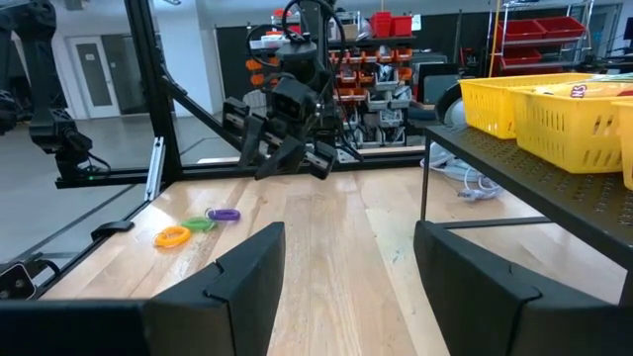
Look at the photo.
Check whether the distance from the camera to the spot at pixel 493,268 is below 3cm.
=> no
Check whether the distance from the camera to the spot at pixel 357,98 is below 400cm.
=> yes
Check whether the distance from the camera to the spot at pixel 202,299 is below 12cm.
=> yes
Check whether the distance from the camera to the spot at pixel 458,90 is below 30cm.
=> no
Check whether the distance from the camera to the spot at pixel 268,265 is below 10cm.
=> yes
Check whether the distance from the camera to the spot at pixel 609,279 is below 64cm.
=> yes
